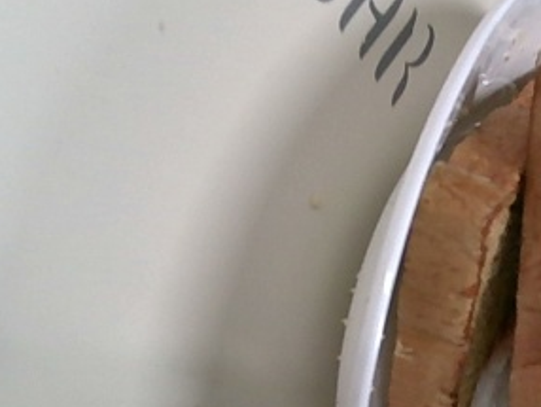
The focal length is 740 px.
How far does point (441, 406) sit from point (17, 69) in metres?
0.104

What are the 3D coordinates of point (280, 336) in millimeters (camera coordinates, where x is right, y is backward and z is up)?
(3, -174, -31)

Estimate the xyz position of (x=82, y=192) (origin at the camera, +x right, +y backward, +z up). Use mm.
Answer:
(-30, -127, 2)

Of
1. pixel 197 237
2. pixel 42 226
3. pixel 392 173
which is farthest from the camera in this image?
pixel 392 173

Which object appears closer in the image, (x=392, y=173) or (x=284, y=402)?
(x=284, y=402)

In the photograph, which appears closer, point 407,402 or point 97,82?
point 97,82

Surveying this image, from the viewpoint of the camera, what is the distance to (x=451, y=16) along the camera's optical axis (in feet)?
0.708

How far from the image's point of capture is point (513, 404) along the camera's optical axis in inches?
5.91

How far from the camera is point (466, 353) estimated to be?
150mm

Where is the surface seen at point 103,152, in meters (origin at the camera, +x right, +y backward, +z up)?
(-0.027, -0.130, 0.008)

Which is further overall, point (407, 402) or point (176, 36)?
point (407, 402)

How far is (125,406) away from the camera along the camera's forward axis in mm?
141

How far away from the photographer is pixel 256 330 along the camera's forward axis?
0.167 meters

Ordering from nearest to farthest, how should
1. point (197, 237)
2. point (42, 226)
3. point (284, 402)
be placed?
point (42, 226)
point (197, 237)
point (284, 402)

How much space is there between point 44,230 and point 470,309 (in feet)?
0.271

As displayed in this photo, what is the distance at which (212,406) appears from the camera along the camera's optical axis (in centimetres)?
16.0

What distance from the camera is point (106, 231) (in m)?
0.133

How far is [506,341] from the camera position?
0.165m

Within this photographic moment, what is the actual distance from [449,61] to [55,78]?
5.23 inches

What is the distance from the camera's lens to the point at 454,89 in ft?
0.486

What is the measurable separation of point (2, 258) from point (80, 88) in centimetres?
2.9

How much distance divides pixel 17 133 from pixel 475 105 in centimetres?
11.3
